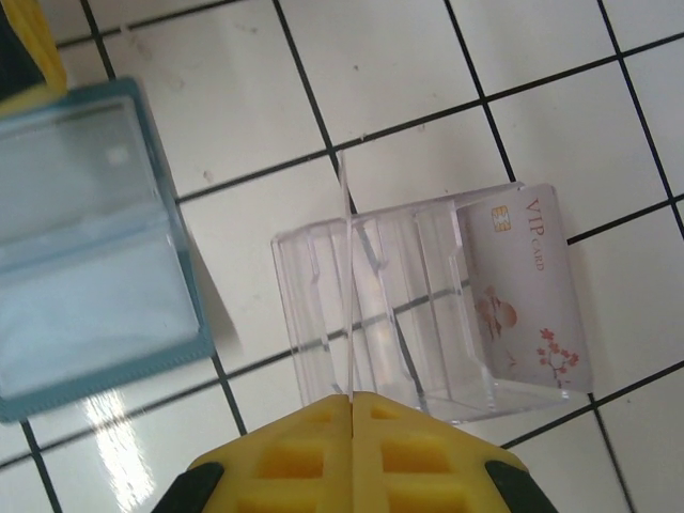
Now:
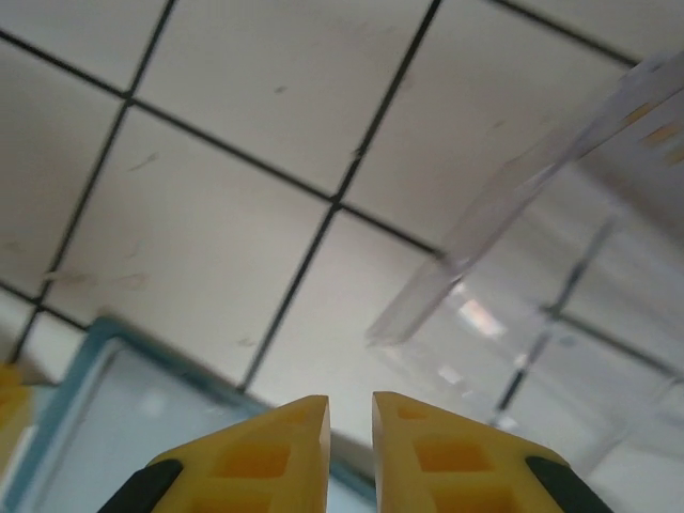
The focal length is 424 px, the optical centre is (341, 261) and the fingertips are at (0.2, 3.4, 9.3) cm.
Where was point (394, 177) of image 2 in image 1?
[372, 166]
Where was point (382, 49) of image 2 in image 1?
[424, 100]
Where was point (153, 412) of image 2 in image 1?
[111, 161]
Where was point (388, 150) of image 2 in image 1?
[382, 150]
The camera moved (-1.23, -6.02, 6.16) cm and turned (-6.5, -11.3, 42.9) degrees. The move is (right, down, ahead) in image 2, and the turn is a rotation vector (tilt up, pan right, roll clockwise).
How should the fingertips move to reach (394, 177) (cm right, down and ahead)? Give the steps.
Same point in image 1: (372, 166)
Lens distortion: small
With the camera's turn undone = (372, 166) rotated by (6.5, 11.3, -42.9) degrees = (357, 90)
Parallax in y = 90 - 177 = -87 px
Pixels from centre = 90 - 261 = -171 px
Depth = (focal length * move down - pixels from centre * move ahead) / parallax = (424 * (-6.02) - (-171) * 6.16) / (-87) = (-2552.48 - (-1053.36)) / (-87) = -1499.12 / (-87) = 17.2 cm
Right of the camera = (x - centre x) * depth / focal length = (394 - 341) * 17.2 / 424 = 2.1 cm
Down from the camera = (y - centre y) * depth / focal length = (177 - 261) * 17.2 / 424 = -3.4 cm
Offset = (right, down, depth) - fingertips = (2.1, -3.4, 17.2) - (0.2, 3.4, 9.3) = (1.9, -6.8, 7.9) cm
Between the fingers? no
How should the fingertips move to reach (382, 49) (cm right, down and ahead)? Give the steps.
Same point in image 1: (424, 100)
Lens distortion: small
With the camera's turn undone = (424, 100) rotated by (6.5, 11.3, -42.9) degrees = (349, -6)
Parallax in y = -6 - 49 = -55 px
Pixels from centre = -6 - 261 = -267 px
Depth = (focal length * move down - pixels from centre * move ahead) / parallax = (424 * (-6.02) - (-267) * 6.16) / (-55) = (-2552.48 - (-1644.72)) / (-55) = -907.76 / (-55) = 16.5 cm
Right of the camera = (x - centre x) * depth / focal length = (382 - 341) * 16.5 / 424 = 1.6 cm
Down from the camera = (y - centre y) * depth / focal length = (49 - 261) * 16.5 / 424 = -8.2 cm
Offset = (right, down, depth) - fingertips = (1.6, -8.2, 16.5) - (0.2, 3.4, 9.3) = (1.4, -11.6, 7.2) cm
Between the fingers? no
